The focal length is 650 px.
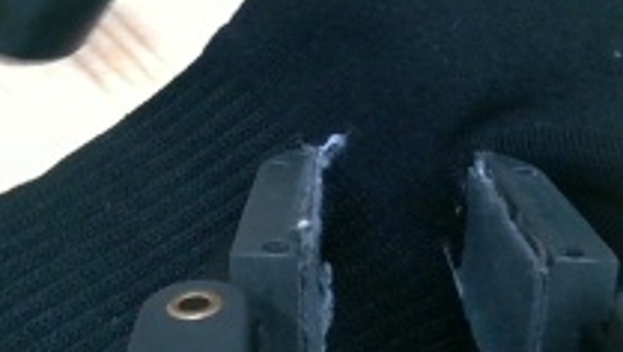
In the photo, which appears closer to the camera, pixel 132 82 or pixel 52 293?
pixel 52 293

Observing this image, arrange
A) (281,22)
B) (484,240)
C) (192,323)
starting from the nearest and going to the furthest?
1. (192,323)
2. (484,240)
3. (281,22)

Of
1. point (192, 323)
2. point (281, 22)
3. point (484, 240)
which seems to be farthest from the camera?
point (281, 22)

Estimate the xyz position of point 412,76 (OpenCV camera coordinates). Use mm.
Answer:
(17, -16, 106)

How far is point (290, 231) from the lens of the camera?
0.075 m

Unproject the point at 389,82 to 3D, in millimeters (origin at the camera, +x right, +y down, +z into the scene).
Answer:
(13, -16, 107)

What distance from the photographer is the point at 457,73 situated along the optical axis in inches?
4.10

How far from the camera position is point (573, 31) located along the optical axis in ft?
0.337

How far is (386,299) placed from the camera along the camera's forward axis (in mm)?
96

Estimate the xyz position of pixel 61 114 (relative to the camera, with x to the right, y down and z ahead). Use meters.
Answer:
(-0.049, -0.012, 0.129)

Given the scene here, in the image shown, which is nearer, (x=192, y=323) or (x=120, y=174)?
(x=192, y=323)

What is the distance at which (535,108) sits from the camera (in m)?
0.101

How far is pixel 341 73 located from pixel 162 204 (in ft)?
0.119

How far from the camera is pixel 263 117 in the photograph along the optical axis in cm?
10.8

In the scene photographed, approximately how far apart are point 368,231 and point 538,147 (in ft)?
0.095

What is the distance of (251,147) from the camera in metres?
0.106

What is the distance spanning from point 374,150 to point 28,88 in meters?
0.074

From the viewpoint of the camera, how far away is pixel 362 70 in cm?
10.9

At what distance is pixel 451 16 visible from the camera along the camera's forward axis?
0.350ft

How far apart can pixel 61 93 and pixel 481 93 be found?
0.082 meters

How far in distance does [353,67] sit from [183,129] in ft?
0.099

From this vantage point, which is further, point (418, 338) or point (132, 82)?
point (132, 82)
